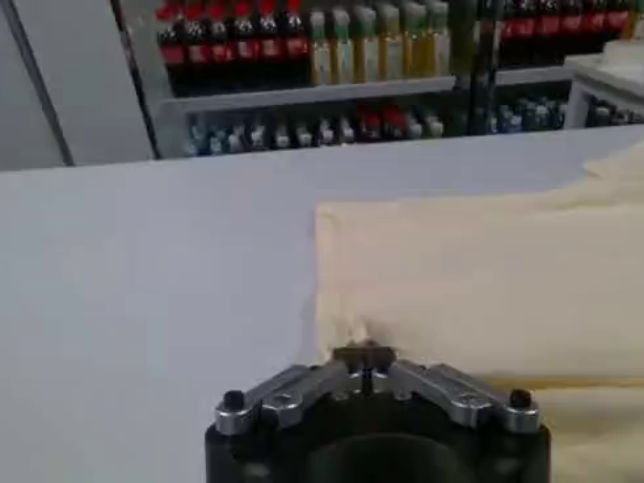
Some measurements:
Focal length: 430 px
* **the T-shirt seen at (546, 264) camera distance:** 0.36 meters
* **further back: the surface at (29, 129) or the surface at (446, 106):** The surface at (29, 129)
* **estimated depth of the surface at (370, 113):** 1.42 meters
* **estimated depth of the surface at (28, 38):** 1.72 meters
